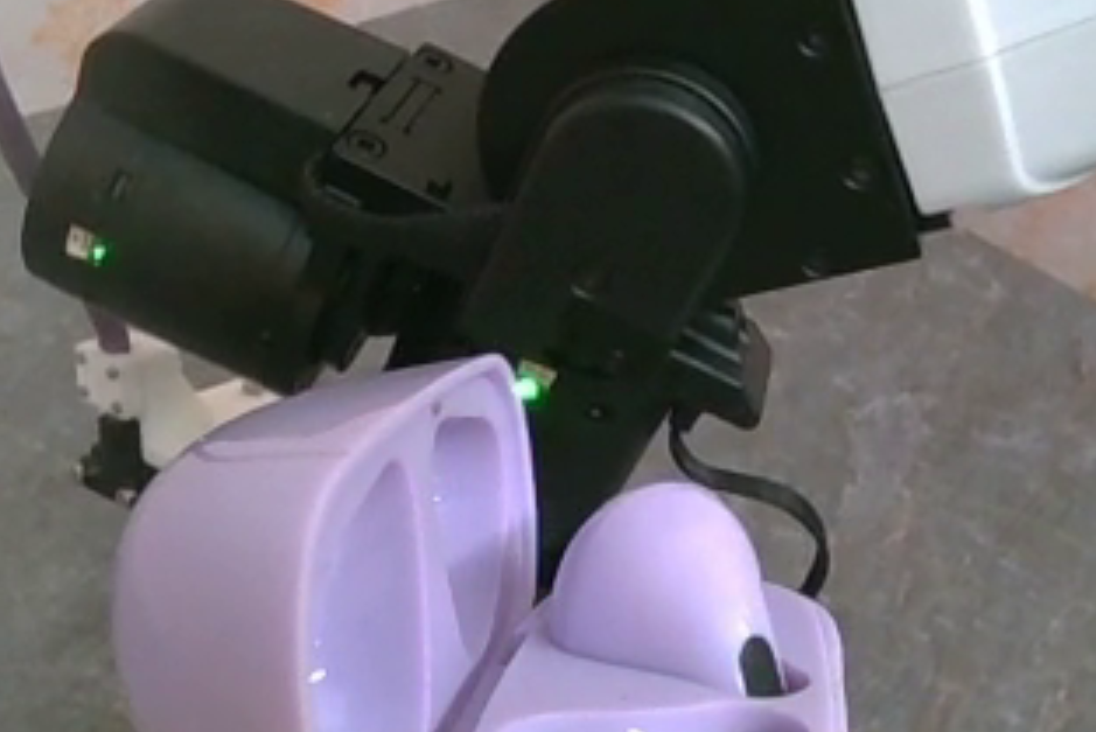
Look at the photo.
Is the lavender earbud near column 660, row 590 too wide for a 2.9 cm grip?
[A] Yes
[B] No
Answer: B
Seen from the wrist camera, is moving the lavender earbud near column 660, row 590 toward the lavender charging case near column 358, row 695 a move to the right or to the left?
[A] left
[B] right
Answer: A
